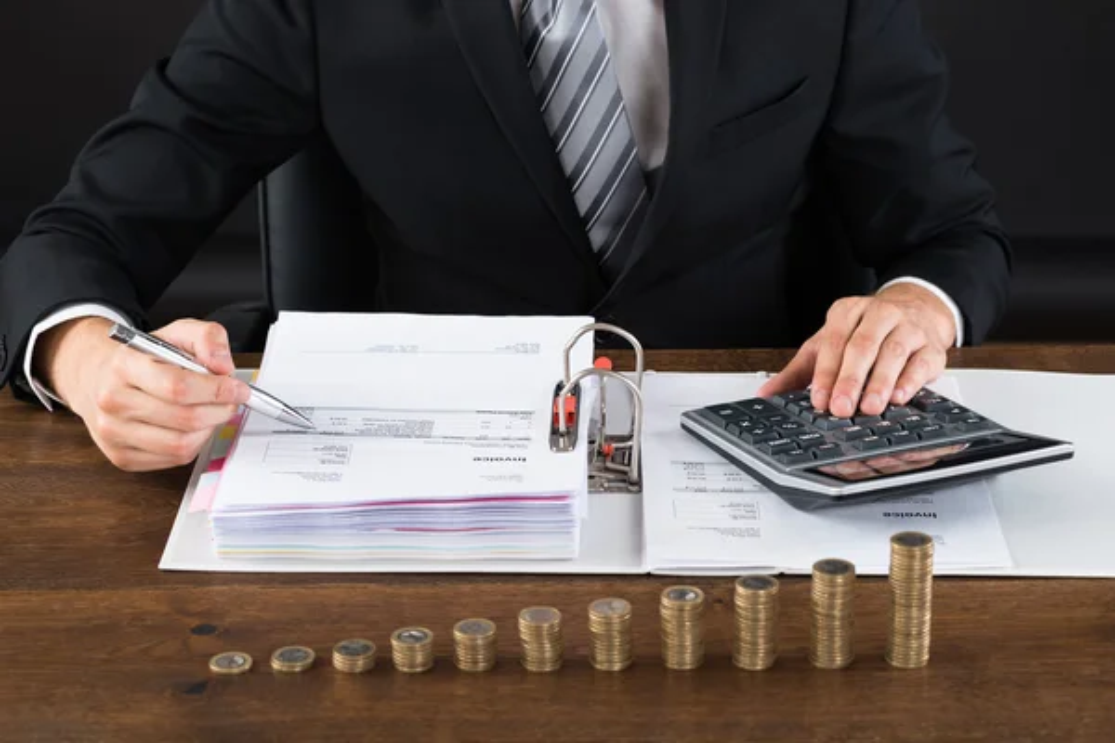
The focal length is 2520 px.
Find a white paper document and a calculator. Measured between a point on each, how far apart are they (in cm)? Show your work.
White paper document: pixel (406, 441), depth: about 143.0 cm
Calculator: pixel (865, 448), depth: about 141.7 cm
Difference in the image plane: about 25.9 cm
Depth difference = 143.0 - 141.7 = 1.3 cm
Total distance = sqrt(difference in the image plane^2 + depth difference^2) = sqrt(25.9^2 + 1.3^2) = 25.9 cm
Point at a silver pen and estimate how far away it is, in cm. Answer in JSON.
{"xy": [192, 364], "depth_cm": 147.0}
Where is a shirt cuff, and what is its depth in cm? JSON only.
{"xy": [56, 322], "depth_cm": 161.1}
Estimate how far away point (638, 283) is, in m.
1.873
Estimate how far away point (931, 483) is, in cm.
139.0
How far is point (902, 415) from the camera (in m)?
1.460
